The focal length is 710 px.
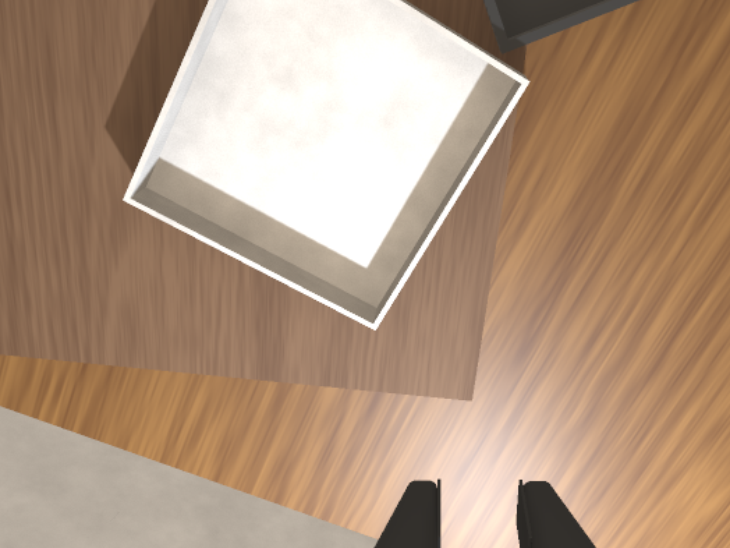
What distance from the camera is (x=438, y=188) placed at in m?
0.446

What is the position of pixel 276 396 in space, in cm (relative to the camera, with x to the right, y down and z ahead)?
(-6.3, 8.9, 52.3)

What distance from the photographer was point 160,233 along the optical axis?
48.1cm

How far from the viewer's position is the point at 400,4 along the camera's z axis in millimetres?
384

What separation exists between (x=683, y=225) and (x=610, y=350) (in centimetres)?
10.1

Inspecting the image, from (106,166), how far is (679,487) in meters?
0.466

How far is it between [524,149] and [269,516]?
597mm

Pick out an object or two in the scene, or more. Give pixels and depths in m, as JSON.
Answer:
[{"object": "tray", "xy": [321, 127], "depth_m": 0.439}]

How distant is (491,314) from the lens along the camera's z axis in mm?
480

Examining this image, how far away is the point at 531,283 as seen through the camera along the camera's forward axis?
468mm

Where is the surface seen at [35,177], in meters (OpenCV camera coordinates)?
(-0.206, -0.061, 0.475)

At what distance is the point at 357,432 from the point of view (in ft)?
1.734

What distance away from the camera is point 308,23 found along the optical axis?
41.7 centimetres

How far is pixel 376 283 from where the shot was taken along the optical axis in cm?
47.6
